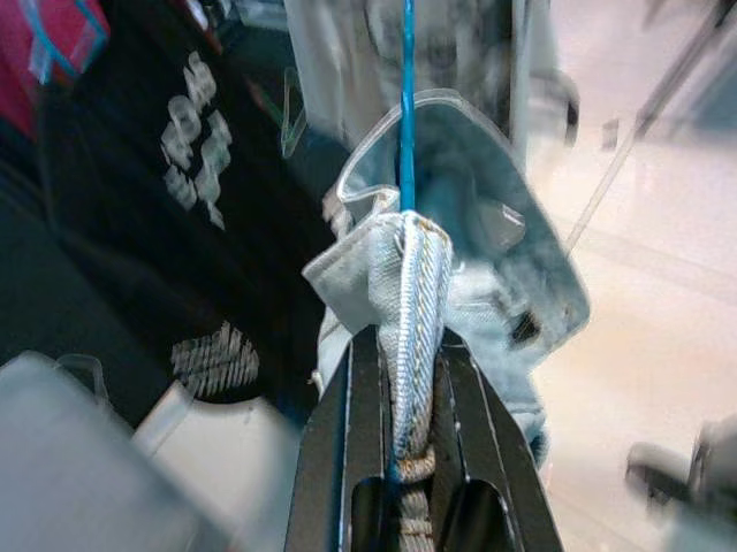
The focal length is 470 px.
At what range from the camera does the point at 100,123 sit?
0.390 metres

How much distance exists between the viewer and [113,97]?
0.410 m

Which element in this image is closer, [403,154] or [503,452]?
[503,452]

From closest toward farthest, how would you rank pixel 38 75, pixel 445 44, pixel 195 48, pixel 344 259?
pixel 344 259
pixel 38 75
pixel 195 48
pixel 445 44

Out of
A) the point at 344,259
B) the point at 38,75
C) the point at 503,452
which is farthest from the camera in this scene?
the point at 38,75

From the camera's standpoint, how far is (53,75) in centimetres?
35.4

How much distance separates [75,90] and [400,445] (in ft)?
1.380

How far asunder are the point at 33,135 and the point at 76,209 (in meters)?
0.060

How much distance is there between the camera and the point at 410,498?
7.4 centimetres

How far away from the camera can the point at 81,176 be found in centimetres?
36.4

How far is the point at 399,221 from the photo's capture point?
94mm

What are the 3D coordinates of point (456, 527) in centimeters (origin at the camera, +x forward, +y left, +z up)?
(6.8, -1.2, -3.8)

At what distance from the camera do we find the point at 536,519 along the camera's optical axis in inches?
2.46

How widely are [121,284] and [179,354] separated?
10.0 centimetres

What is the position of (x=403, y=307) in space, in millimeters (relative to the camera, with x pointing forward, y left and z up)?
(84, -5, -7)

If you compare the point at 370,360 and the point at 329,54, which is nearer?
the point at 370,360

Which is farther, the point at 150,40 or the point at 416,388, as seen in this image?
the point at 150,40

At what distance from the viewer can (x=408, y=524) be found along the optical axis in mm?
72

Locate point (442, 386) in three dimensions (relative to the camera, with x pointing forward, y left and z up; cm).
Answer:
(8.1, -1.2, -2.0)

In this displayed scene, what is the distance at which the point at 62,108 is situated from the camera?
1.179 ft

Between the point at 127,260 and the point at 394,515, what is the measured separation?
39.2cm

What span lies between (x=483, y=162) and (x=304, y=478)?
125 mm

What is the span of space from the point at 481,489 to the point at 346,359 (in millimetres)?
32
